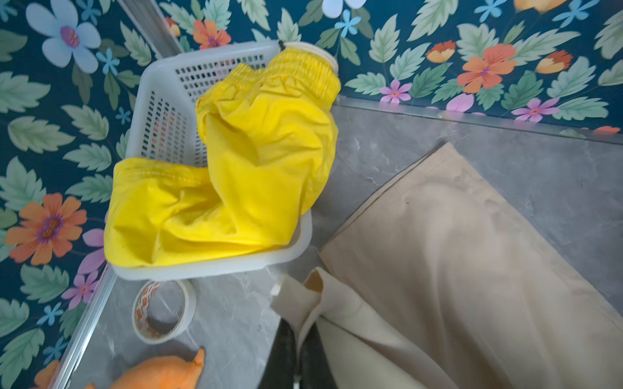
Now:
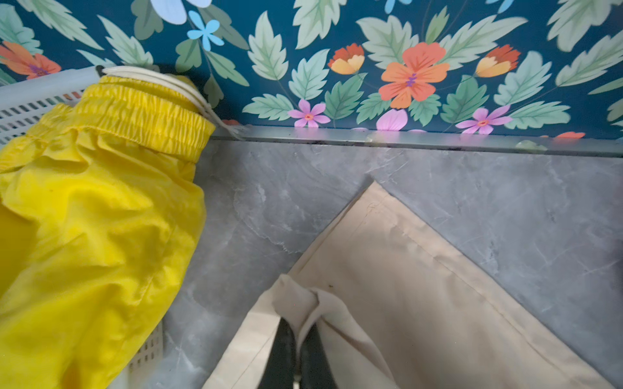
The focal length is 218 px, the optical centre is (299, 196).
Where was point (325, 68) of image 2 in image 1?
[422, 56]
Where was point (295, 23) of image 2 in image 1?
[413, 24]
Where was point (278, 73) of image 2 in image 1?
[386, 57]
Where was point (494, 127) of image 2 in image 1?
[543, 116]
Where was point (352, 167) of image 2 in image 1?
[426, 133]
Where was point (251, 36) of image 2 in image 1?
[378, 29]
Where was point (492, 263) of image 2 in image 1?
[528, 209]
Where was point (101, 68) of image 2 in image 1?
[282, 42]
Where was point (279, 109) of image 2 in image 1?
[374, 85]
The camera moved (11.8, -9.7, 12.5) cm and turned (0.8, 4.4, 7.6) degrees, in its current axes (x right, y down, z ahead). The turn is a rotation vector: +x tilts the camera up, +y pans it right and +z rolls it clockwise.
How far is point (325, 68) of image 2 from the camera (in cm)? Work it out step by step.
Match in image 1: (422, 56)
Lens distortion: small, but non-square pixels can throw off triangulation
Estimated depth ≈ 25.8 cm
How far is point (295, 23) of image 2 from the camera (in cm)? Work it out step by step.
Match in image 1: (413, 24)
Lens distortion: small, but non-square pixels can throw off triangulation
Estimated depth ≈ 21.8 cm
